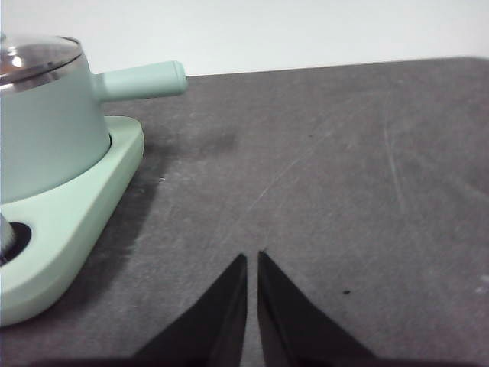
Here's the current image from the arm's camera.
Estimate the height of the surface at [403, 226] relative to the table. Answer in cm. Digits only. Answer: 0.0
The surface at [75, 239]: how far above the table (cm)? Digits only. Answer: 4.9
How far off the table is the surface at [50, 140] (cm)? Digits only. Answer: 9.3
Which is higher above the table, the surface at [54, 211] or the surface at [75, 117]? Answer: surface at [75, 117]
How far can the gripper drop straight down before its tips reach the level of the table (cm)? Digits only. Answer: 11.3
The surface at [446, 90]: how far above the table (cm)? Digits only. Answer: 0.0
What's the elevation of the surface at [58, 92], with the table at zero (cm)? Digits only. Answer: 12.4
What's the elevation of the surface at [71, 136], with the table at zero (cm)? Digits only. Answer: 8.8
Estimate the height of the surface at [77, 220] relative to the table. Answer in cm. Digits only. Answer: 5.4
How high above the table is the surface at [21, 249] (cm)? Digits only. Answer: 5.5
